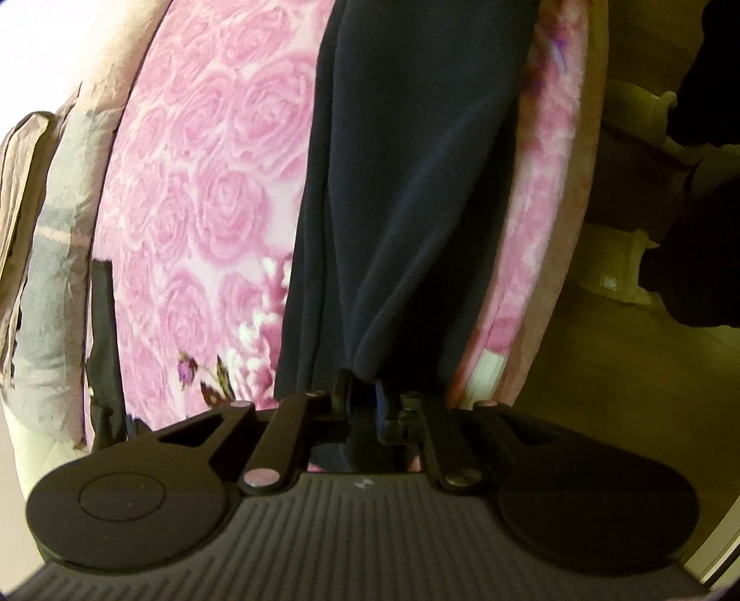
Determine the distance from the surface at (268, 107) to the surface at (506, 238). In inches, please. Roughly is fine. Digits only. 10
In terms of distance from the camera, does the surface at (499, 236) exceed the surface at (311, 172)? No
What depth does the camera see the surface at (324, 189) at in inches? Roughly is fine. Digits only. 9
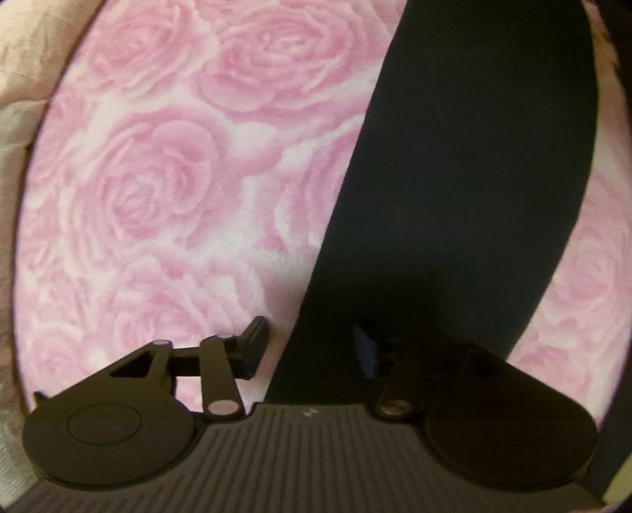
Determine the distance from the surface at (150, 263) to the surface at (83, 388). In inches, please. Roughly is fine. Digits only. 5
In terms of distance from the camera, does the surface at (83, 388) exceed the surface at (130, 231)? No
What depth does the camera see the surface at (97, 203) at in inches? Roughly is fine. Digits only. 7
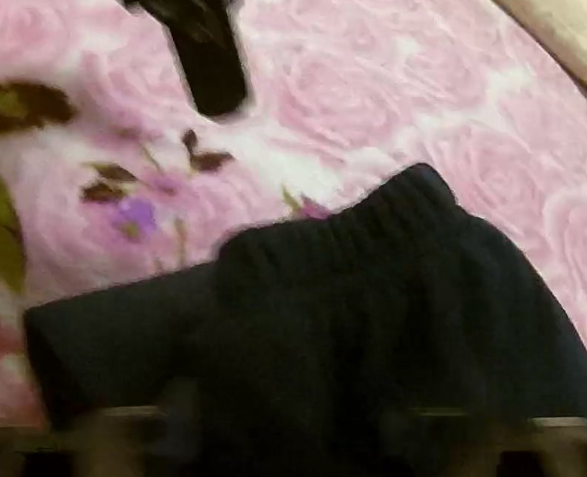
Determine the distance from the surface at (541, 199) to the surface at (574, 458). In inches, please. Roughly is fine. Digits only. 16
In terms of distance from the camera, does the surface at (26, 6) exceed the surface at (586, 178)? No
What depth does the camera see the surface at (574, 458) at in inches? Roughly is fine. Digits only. 3
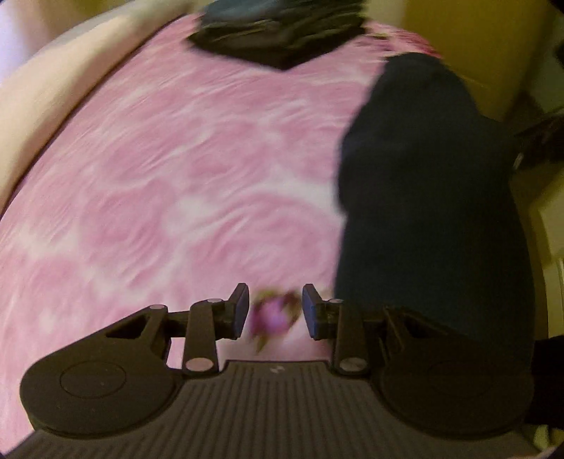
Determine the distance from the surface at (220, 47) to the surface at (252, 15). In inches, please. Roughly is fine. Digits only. 5
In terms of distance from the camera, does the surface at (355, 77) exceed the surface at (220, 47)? No
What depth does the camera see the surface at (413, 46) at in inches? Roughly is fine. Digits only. 18
